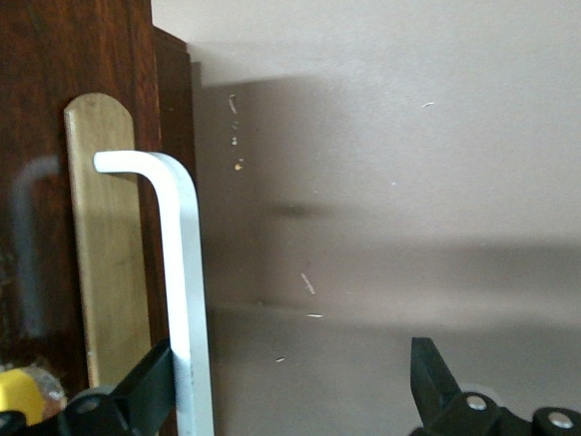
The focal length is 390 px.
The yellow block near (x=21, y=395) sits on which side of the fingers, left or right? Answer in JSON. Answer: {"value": "left"}
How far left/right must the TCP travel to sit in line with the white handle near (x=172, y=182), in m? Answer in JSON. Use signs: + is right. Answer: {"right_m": -0.043}
